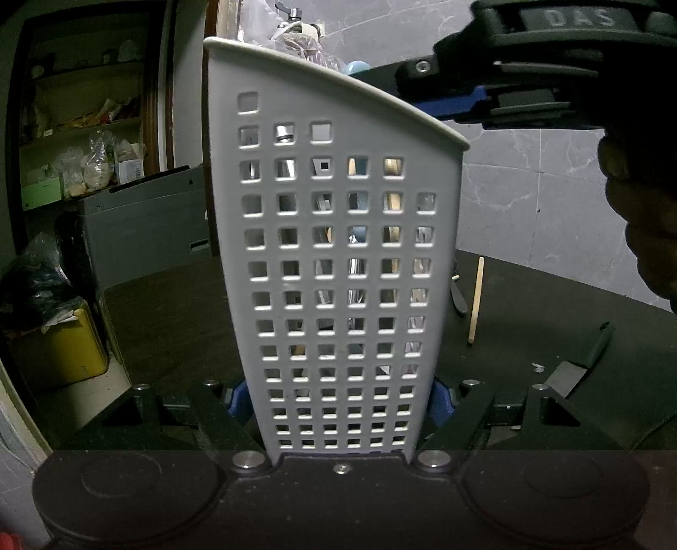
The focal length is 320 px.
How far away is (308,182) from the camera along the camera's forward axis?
0.07m

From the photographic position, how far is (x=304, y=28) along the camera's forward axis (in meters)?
0.51

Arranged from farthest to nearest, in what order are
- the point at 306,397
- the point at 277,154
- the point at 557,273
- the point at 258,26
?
1. the point at 258,26
2. the point at 557,273
3. the point at 306,397
4. the point at 277,154

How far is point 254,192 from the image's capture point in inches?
2.59

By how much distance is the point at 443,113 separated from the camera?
0.12 m

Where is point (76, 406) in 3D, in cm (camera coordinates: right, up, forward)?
(-107.8, -50.9, 93.5)

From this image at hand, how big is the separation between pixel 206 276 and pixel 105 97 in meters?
1.67

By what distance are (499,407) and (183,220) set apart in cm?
106.3

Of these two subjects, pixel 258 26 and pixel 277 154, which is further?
pixel 258 26

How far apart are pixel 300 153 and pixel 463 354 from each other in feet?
0.68

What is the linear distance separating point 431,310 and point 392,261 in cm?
1.7

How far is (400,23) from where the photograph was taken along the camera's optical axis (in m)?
0.41

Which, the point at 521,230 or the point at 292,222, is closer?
the point at 292,222

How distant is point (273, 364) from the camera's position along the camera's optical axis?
0.08 metres

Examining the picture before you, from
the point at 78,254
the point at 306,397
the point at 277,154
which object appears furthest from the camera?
the point at 78,254

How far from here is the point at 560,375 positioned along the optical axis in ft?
0.60

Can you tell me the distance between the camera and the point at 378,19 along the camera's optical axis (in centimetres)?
43.3

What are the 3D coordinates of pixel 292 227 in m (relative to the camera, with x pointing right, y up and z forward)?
(-0.009, 0.013, 0.070)

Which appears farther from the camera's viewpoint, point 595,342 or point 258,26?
point 258,26

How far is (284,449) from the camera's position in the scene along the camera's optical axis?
0.10 m

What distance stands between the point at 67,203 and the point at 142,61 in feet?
2.92

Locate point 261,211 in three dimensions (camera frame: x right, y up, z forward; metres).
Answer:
(-0.016, 0.016, 0.069)

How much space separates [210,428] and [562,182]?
18.29 inches
